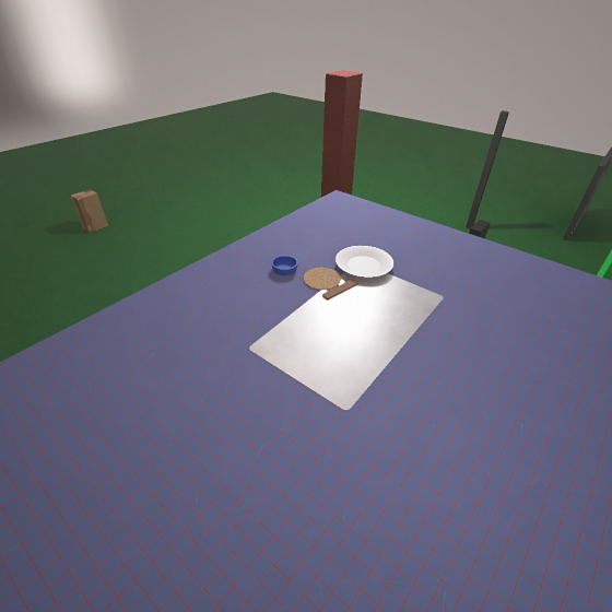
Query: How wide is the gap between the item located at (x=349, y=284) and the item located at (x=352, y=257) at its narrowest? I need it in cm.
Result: ~1.2 cm
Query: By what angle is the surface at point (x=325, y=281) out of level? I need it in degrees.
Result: ~0 degrees
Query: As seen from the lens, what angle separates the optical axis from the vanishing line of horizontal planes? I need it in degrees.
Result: ~39 degrees
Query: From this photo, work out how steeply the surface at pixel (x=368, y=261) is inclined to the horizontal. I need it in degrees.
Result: ~2 degrees
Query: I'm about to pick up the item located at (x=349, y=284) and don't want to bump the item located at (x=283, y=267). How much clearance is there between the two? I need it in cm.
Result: ~12.6 cm
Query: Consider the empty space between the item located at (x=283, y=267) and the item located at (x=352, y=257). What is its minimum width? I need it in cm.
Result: ~11.1 cm
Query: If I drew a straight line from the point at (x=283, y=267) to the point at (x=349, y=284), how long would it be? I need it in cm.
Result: ~20.2 cm
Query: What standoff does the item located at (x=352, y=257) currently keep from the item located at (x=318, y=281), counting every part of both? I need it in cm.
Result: ~1.6 cm
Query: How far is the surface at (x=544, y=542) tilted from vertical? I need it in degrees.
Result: ~90 degrees
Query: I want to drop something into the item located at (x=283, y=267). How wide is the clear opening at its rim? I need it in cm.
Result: ~6.7 cm
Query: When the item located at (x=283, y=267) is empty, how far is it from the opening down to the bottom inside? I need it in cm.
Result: ~1.8 cm
